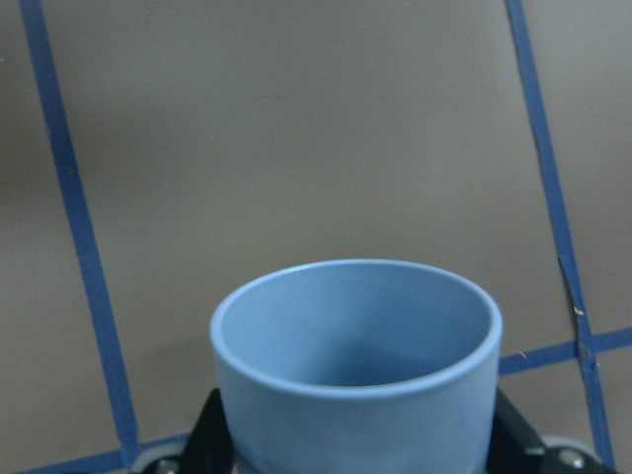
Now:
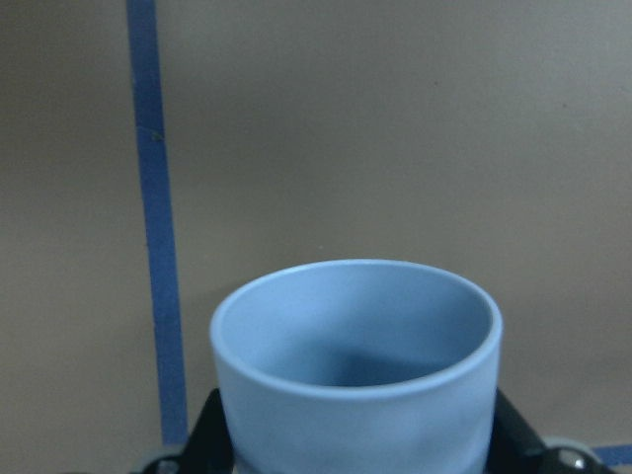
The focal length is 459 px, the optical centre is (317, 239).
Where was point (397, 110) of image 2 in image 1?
[252, 121]
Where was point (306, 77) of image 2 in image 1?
[178, 109]
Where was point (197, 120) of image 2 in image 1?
[101, 154]
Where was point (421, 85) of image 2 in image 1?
[266, 100]
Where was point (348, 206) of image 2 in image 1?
[227, 199]
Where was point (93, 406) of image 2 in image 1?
[53, 388]
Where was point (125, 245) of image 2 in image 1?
[60, 257]
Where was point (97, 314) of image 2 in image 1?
[45, 314]
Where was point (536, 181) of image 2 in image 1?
[372, 155]
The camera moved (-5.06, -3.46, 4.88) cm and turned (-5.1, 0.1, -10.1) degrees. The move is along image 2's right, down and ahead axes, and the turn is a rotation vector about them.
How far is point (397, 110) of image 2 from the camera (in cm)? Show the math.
In image 1: (252, 121)
Lens distortion: small
Without the rotation = (252, 121) rotated by (5.1, -0.1, 10.1) degrees = (275, 66)
Disparity in x = 275 - 397 = -122 px
Pixels from centre = 275 - 317 = -42 px
Depth = (focal length · move right - pixels from centre · move ahead) / disparity = (459 · (-5.06) - (-42) · 4.88) / (-122) = (-2322.54 - (-204.96)) / (-122) = -2117.58 / (-122) = 17.4 cm
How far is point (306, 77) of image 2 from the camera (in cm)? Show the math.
In image 1: (178, 109)
Lens distortion: small
Without the rotation = (178, 109) rotated by (5.1, -0.1, 10.1) degrees = (202, 40)
Disparity in x = 202 - 306 = -104 px
Pixels from centre = 202 - 317 = -115 px
Depth = (focal length · move right - pixels from centre · move ahead) / disparity = (459 · (-5.06) - (-115) · 4.88) / (-104) = (-2322.54 - (-561.2)) / (-104) = -1761.34 / (-104) = 16.9 cm
